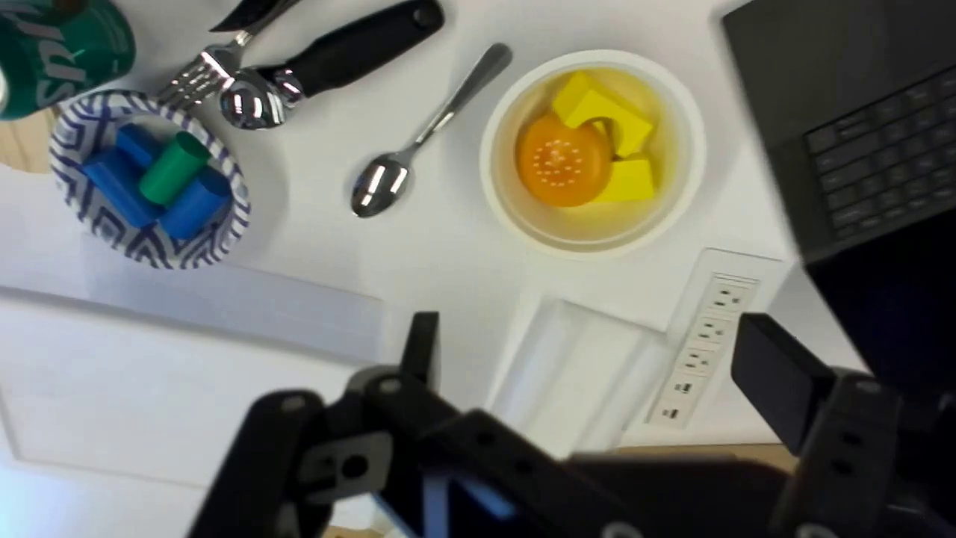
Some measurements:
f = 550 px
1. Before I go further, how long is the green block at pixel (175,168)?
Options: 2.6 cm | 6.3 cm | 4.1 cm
6.3 cm
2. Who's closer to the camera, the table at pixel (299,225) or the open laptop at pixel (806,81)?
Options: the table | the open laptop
the open laptop
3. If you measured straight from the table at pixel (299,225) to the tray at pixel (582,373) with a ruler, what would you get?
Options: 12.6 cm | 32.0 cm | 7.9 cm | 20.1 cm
32.0 cm
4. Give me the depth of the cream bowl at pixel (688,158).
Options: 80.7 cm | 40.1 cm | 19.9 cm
40.1 cm
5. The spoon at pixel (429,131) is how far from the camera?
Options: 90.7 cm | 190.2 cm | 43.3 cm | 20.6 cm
43.3 cm
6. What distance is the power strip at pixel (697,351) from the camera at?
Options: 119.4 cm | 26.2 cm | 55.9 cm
55.9 cm
